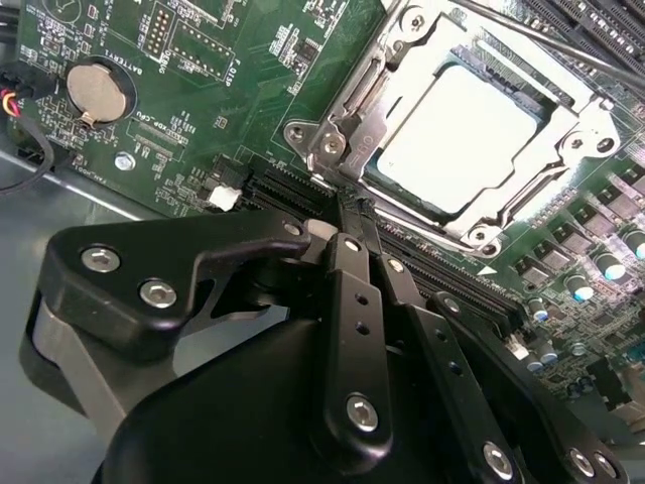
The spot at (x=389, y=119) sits 0.133 meters from the camera.
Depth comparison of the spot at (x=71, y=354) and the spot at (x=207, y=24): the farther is the spot at (x=207, y=24).
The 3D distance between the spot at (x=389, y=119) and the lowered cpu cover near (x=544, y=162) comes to 0.058 meters.
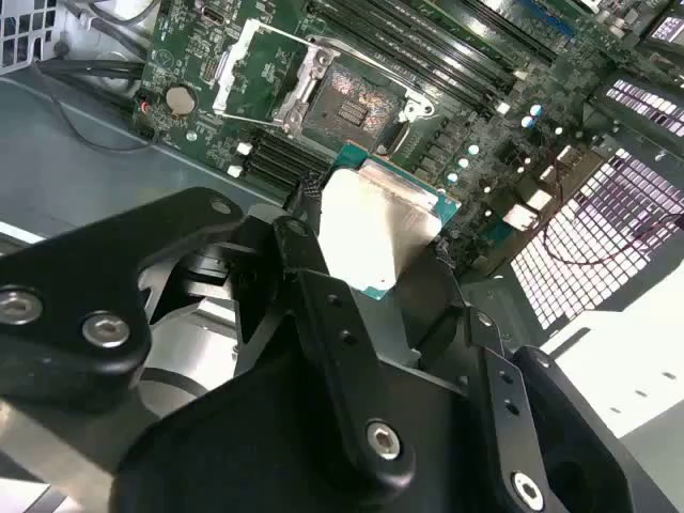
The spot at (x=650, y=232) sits 0.235 meters from the camera.
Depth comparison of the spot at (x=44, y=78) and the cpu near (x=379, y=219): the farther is the spot at (x=44, y=78).
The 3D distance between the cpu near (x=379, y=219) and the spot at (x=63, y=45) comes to 0.294 meters.
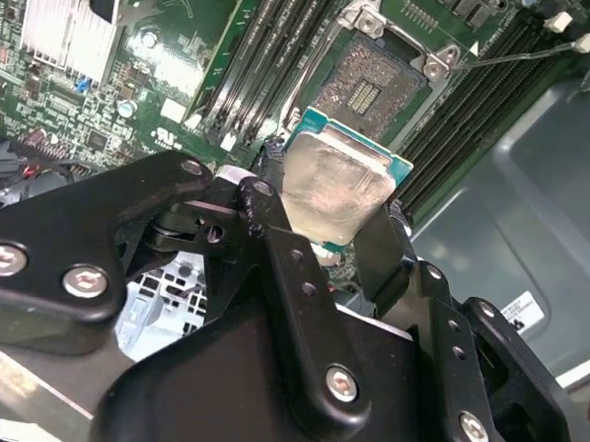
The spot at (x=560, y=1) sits 0.191 meters from the camera.
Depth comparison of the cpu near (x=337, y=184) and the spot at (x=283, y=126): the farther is the spot at (x=283, y=126).
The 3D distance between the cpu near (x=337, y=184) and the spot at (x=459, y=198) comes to 0.151 meters.
